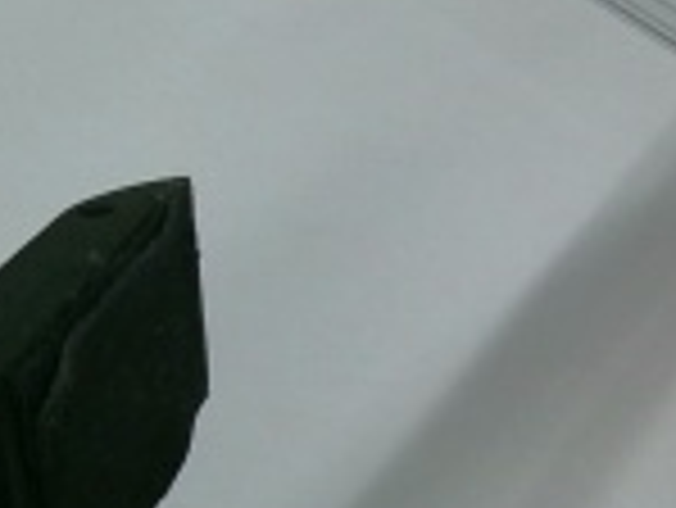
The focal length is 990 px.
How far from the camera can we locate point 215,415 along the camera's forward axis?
0.260 m

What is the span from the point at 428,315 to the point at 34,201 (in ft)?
0.376

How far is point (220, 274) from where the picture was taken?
282 mm

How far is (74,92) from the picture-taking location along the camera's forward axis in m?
0.313

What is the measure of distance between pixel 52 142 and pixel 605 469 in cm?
18.3

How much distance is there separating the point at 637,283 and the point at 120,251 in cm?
22.6

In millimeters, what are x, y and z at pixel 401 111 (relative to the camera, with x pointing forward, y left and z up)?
(318, -21, 46)

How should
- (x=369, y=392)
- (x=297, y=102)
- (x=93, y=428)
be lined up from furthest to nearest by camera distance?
(x=297, y=102), (x=369, y=392), (x=93, y=428)

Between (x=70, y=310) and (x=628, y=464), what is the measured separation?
0.209 metres

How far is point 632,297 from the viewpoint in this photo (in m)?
0.286

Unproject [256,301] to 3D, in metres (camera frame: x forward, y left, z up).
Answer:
(0.278, 0.021, -0.013)

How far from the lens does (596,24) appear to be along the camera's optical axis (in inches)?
13.61

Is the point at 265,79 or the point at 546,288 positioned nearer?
the point at 546,288

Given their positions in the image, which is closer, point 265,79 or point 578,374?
point 578,374

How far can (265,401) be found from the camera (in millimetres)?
263

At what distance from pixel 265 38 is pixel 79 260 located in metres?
0.252

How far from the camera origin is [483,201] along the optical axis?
301 millimetres

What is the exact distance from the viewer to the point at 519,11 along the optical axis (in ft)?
1.136

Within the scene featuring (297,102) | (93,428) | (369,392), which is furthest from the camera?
(297,102)

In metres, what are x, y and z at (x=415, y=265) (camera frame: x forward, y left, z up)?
(0.288, -0.023, -0.003)

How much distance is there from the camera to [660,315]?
283 millimetres

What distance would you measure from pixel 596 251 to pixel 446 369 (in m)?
0.063
